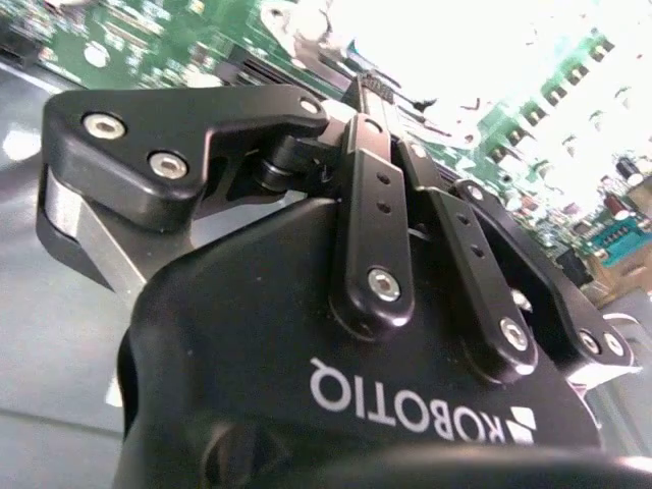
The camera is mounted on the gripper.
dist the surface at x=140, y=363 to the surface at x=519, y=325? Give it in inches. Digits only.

3

